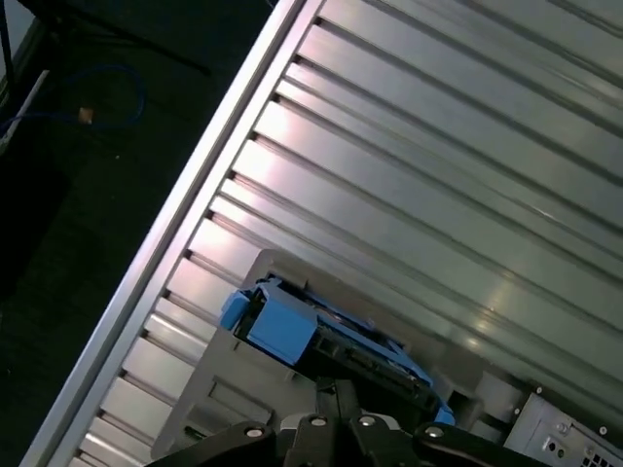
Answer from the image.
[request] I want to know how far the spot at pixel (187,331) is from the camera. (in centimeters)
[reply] About 33.5 cm from the camera.
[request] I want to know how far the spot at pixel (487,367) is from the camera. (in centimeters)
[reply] About 33.2 cm from the camera.
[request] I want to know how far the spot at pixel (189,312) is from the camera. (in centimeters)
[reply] About 33.6 cm from the camera.
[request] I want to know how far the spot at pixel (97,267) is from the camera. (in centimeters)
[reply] About 113.5 cm from the camera.
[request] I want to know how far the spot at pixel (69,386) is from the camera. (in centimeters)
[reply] About 33.2 cm from the camera.
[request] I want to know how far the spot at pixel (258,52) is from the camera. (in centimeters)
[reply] About 34.1 cm from the camera.
